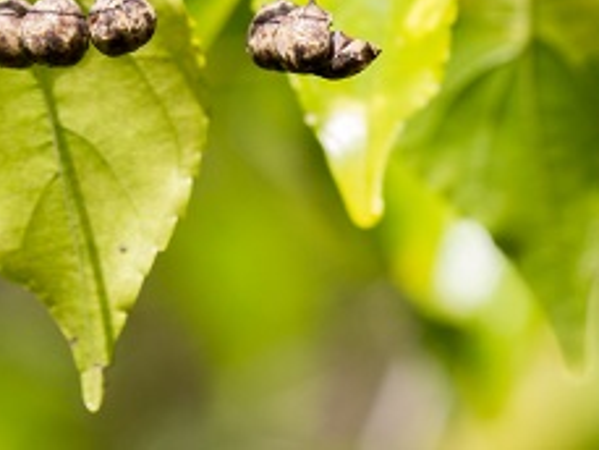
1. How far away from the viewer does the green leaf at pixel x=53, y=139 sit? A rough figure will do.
The green leaf at pixel x=53, y=139 sits about 0.47 m away.
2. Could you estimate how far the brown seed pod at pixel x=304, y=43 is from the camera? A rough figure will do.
About 0.43 m.
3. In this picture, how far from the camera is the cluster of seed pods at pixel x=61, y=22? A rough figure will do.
It's about 0.43 m away.
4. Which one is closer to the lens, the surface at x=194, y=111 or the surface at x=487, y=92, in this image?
The surface at x=194, y=111 is in front.
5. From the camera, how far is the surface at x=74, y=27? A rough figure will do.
It's roughly 0.43 m from the lens.
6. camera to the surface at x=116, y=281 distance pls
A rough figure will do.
That's 0.46 m.
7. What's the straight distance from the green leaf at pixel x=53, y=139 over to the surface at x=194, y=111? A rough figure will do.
Roughly 0.02 m.
